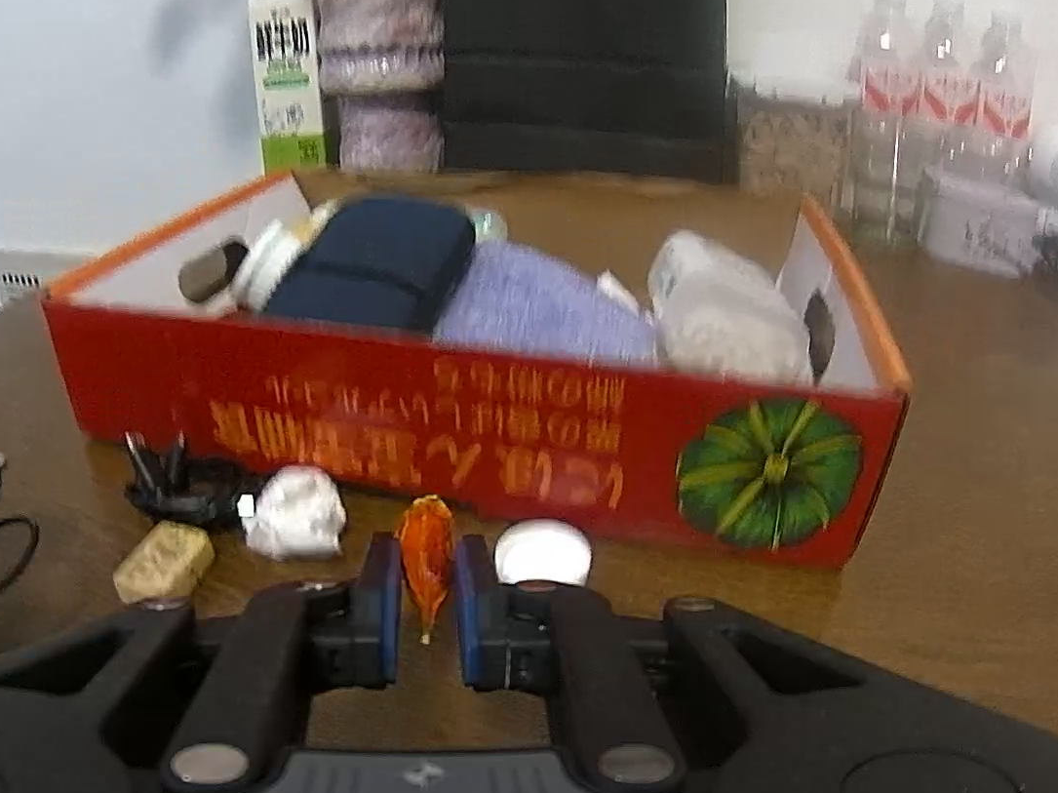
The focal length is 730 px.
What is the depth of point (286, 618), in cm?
8.6
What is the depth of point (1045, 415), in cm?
28.2
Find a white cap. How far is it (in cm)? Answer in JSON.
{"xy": [543, 553], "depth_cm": 22.4}
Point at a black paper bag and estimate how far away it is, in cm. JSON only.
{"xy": [586, 6], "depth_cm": 54.9}
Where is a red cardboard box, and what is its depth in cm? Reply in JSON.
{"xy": [425, 416], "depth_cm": 23.5}
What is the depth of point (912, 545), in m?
0.220
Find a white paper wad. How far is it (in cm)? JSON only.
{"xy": [293, 513], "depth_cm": 23.7}
